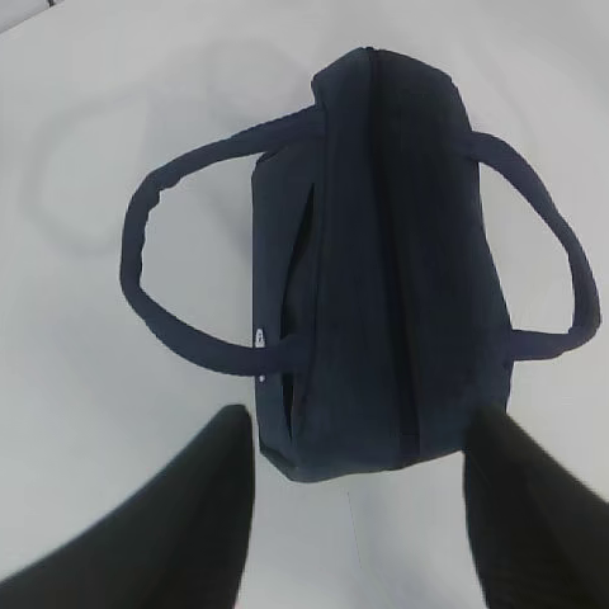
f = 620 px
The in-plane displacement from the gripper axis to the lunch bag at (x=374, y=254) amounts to 0.4 inches to the right and 1.2 inches down.
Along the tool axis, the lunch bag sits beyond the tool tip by 8.2 inches.
